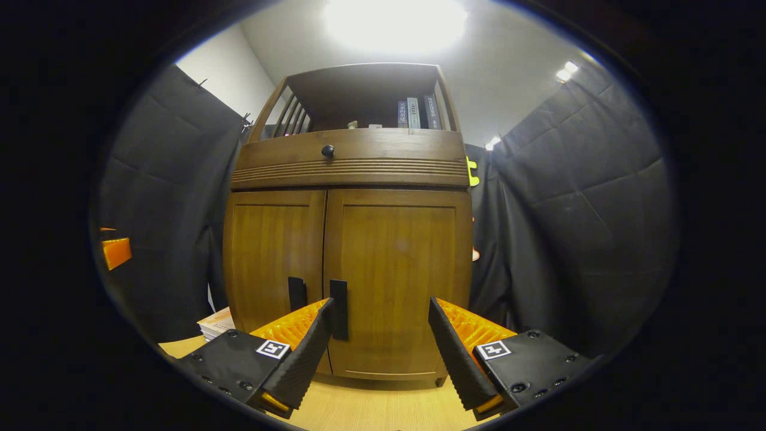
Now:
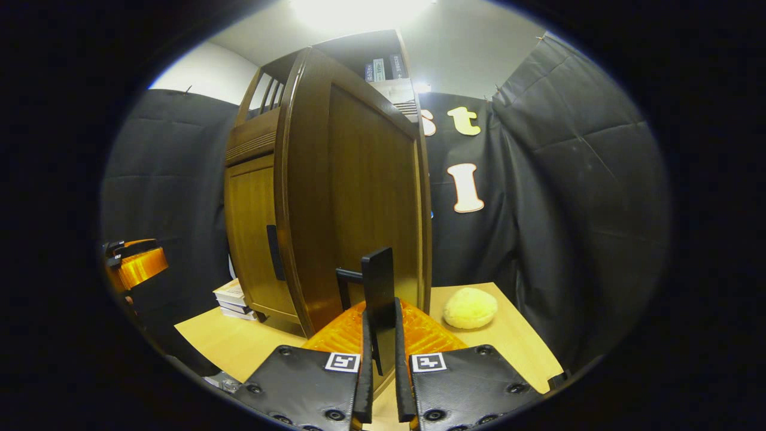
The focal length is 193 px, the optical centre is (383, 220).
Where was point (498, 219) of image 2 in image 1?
[490, 268]
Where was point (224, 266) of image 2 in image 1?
[202, 295]
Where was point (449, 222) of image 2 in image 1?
hidden
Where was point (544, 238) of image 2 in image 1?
[536, 283]
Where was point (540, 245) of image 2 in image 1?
[531, 290]
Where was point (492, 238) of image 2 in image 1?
[484, 285]
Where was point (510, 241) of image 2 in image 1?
[501, 287]
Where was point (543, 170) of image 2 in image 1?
[538, 222]
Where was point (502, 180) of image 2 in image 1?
[495, 231]
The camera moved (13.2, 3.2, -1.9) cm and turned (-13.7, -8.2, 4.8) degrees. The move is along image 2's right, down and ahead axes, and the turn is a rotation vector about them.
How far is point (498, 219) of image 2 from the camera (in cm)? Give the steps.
Match in image 1: (490, 268)
Lens distortion: too large to triangulate
Depth by eye ≈ 90.9 cm
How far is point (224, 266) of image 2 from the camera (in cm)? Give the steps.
Match in image 1: (202, 295)
Lens distortion: too large to triangulate
Depth by eye ≈ 82.5 cm
